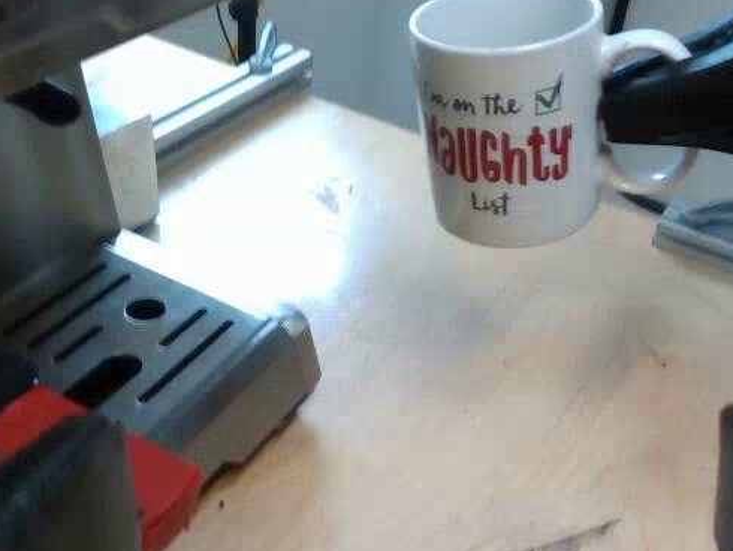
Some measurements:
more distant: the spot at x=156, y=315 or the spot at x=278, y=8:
The spot at x=278, y=8.
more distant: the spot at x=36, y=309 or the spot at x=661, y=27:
The spot at x=661, y=27.
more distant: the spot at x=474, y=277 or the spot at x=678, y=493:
The spot at x=474, y=277.
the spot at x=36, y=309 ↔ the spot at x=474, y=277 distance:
27.1 centimeters.
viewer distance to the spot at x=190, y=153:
67.9 centimeters.
